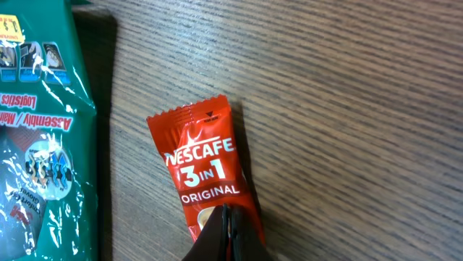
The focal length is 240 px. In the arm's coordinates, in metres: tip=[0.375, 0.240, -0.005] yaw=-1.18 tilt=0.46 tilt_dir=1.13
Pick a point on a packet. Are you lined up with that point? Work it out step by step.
Packet: pixel (192, 130)
Where the gripper would land: (233, 209)
Gap right in the image ≈ -0.014 m
Gap up in the image ≈ 0.035 m
Image right, in the arm's axes = (cos(yaw), sin(yaw)) = (cos(-1.18), sin(-1.18)) = (0.381, -0.925)
Image up, in the arm's axes = (-sin(yaw), cos(yaw)) = (0.925, 0.381)
Move = gap right * image right + gap up * image up = -0.014 * (0.381, -0.925) + 0.035 * (0.925, 0.381) = (0.027, 0.026) m
Goal = tip + move = (0.375, 0.240) + (0.027, 0.026) = (0.402, 0.266) m
Length of the move = sqrt(0.027^2 + 0.026^2) = 0.037 m
Lined up (within 0.02 m)? 0.037 >= 0.02, so no
